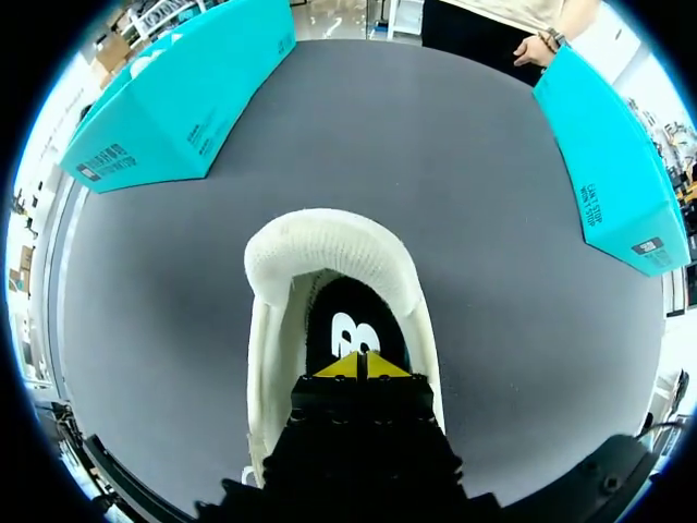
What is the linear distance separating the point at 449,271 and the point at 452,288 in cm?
1.3

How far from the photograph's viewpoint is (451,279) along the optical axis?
16.6 centimetres

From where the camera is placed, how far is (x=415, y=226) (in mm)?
173

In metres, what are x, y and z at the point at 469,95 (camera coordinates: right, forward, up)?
(0.139, 0.212, 0.227)

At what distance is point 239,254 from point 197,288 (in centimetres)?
5.1

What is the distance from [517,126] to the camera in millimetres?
206

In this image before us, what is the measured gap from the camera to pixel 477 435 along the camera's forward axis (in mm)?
141

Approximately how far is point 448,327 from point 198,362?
20.9 cm

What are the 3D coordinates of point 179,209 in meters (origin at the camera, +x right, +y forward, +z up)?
(-0.190, 0.173, 0.060)

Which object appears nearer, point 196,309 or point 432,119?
point 196,309

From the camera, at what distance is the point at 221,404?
5.59 inches

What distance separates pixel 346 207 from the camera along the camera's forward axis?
0.175 meters

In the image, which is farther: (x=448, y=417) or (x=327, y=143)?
(x=327, y=143)

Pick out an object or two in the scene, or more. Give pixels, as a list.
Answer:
- insole (340,321)

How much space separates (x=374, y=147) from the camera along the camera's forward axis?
0.613ft

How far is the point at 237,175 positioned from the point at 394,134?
154 millimetres

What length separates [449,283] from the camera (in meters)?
0.165

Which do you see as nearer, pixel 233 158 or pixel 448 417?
pixel 448 417
